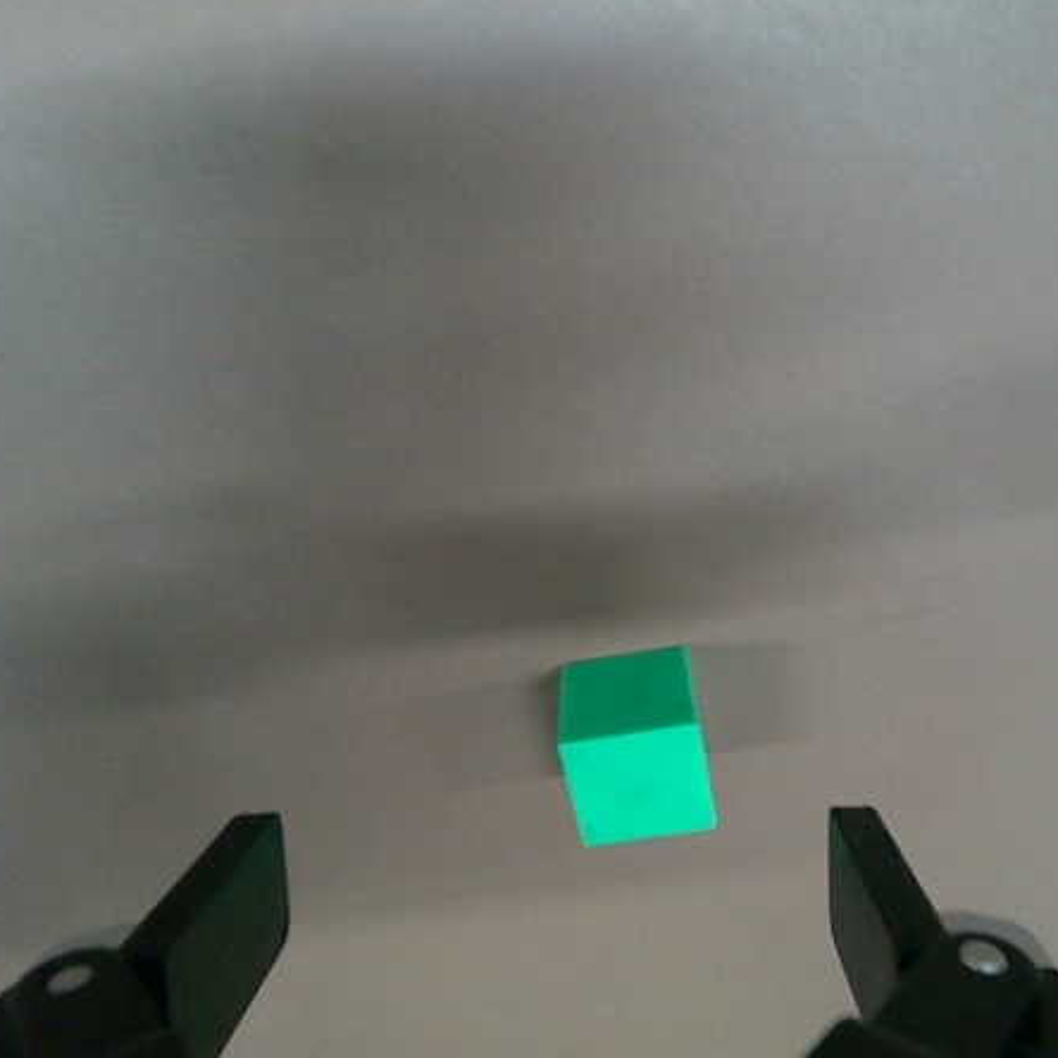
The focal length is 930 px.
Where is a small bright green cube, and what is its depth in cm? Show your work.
Location: (627, 730)
Endpoints: (616, 657), (647, 838)
Apparent span = sqrt((647 - 616)**2 + (838 - 657)**2) = 184 px
Real span ~ 4.8 cm
Distance from the camera = focal length * real span / apparent span = 930 * 4.8 / 184 = 24.3 cm
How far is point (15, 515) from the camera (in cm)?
23.6
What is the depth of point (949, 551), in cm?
24.5
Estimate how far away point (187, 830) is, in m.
0.282
